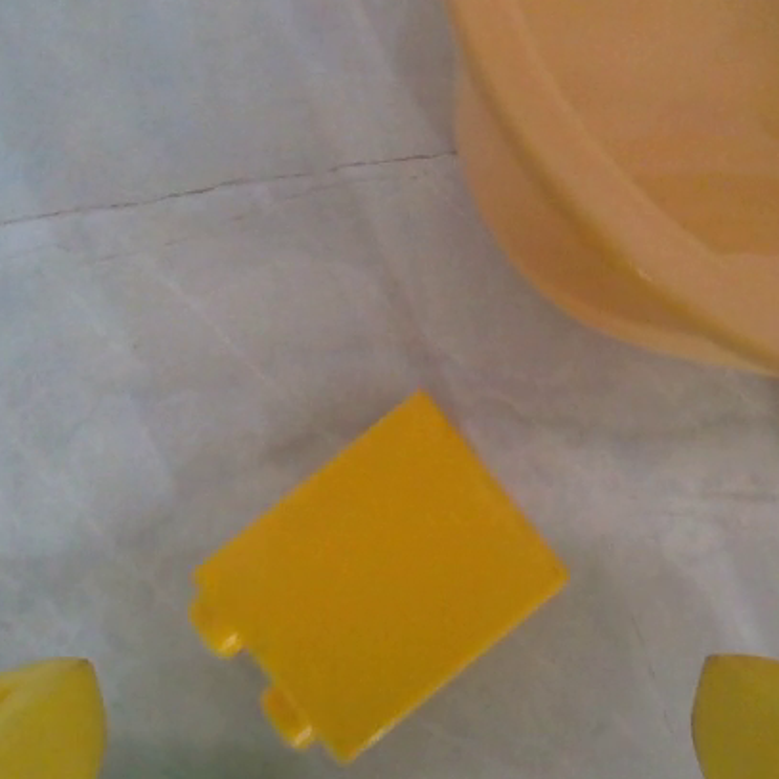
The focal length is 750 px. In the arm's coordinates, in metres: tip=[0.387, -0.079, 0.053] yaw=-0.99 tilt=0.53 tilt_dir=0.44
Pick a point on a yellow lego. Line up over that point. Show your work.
Yellow lego: at (379, 575)
Where the gripper would land: (394, 688)
Offset right in the picture ≈ -0.002 m
Offset up in the picture ≈ 0.015 m
Picture right, in the arm's axes = (cos(yaw), sin(yaw)) = (cos(-0.99), sin(-0.99)) = (0.549, -0.836)
Picture up, in the arm's axes = (-sin(yaw), cos(yaw)) = (0.836, 0.549)
Move = offset right × picture right + offset up × picture up = -0.002 × (0.549, -0.836) + 0.015 × (0.836, 0.549) = (0.011, 0.010) m
Goal = tip + move = (0.387, -0.079) + (0.011, 0.010) = (0.398, -0.069) m
Distance to move = √(0.011² + 0.010²) = 0.015 m
Lined up before moving (within 0.02 m)? 0.015 < 0.02, so yes
